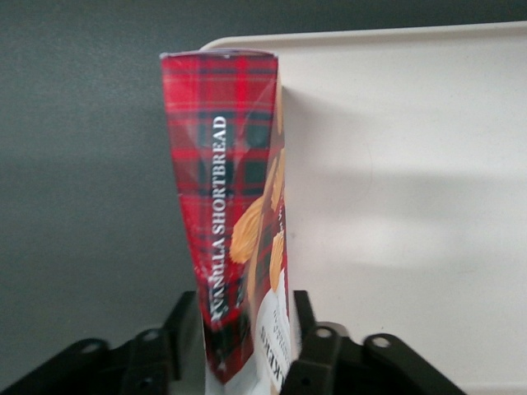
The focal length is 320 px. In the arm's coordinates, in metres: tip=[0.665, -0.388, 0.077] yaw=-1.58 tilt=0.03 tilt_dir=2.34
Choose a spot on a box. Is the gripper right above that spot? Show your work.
Box: pixel (230, 205)
Where the gripper would land: (242, 303)
Gap right in the picture ≈ 0.001 m
Gap up in the picture ≈ 0.061 m
Picture right, in the arm's axes = (cos(yaw), sin(yaw)) = (cos(-1.58), sin(-1.58)) = (-0.009, -1.000)
Picture up, in the arm's axes = (-sin(yaw), cos(yaw)) = (1.000, -0.009)
Move = gap right * picture right + gap up * picture up = 0.001 * (-0.009, -1.000) + 0.061 * (1.000, -0.009) = (0.061, -0.002) m
Goal = tip + move = (0.665, -0.388) + (0.061, -0.002) = (0.726, -0.390) m
Distance to move = sqrt(0.061^2 + (-0.002)^2) = 0.061 m
Lined up (within 0.02 m)? 0.061 >= 0.02, so no
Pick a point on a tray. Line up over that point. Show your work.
Tray: pixel (412, 205)
Where the gripper would land: (242, 303)
Gap right in the picture ≈ 0.112 m
Gap up in the picture ≈ 0.038 m
Picture right, in the arm's axes = (cos(yaw), sin(yaw)) = (cos(-1.58), sin(-1.58)) = (-0.009, -1.000)
Picture up, in the arm's axes = (-sin(yaw), cos(yaw)) = (1.000, -0.009)
Move = gap right * picture right + gap up * picture up = 0.112 * (-0.009, -1.000) + 0.038 * (1.000, -0.009) = (0.037, -0.112) m
Goal = tip + move = (0.665, -0.388) + (0.037, -0.112) = (0.702, -0.500) m
Distance to move = sqrt(0.037^2 + (-0.112)^2) = 0.118 m
Already lined up (within 0.02 m)? 0.118 >= 0.02, so no
